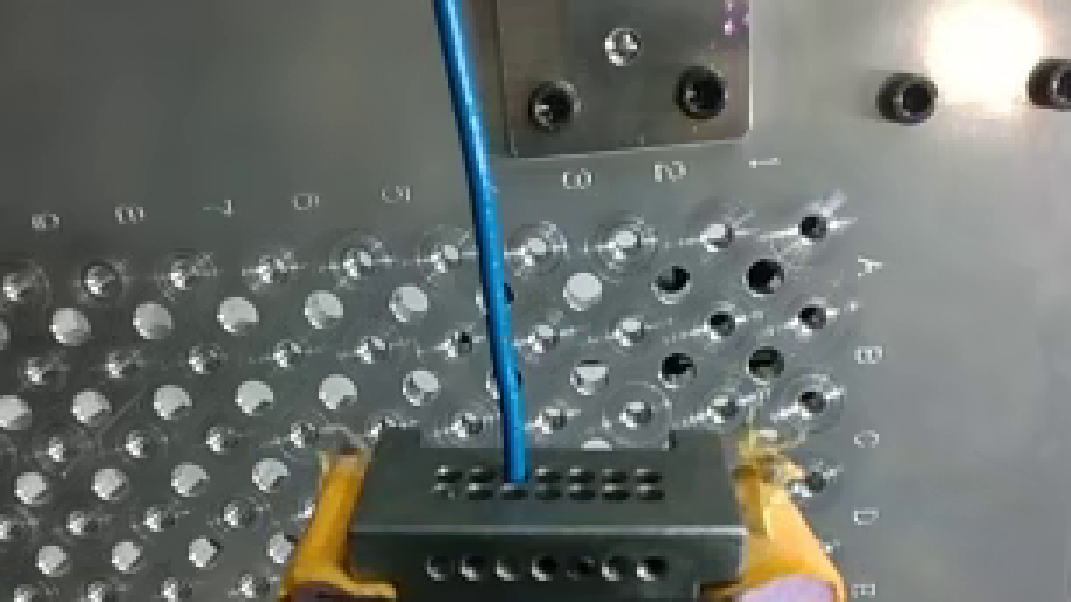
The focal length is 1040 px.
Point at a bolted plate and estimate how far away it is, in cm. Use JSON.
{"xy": [621, 68], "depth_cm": 21.5}
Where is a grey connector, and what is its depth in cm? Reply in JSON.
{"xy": [540, 526], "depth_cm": 11.2}
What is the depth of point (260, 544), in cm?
26.5
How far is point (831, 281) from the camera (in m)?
0.233
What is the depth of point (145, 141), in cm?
23.0
